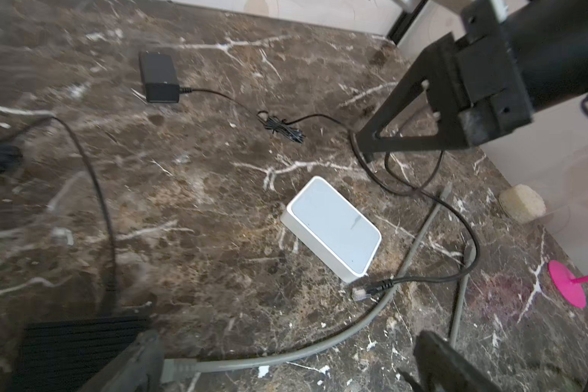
In the wrist camera view, aligning the jaws with the black adapter @ column 163, row 89 takes a move of 14.1 cm left and 6.1 cm up.
Seen from the camera, the black adapter @ column 163, row 89 lies at a depth of 29.8 cm.
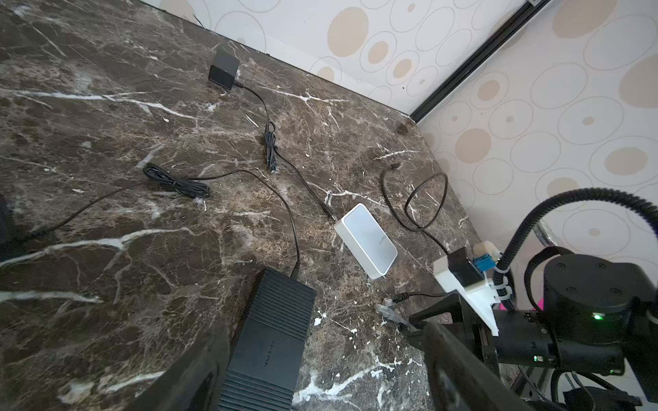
Seen from the camera, the white box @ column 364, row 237 lies at a depth of 36.1 cm.
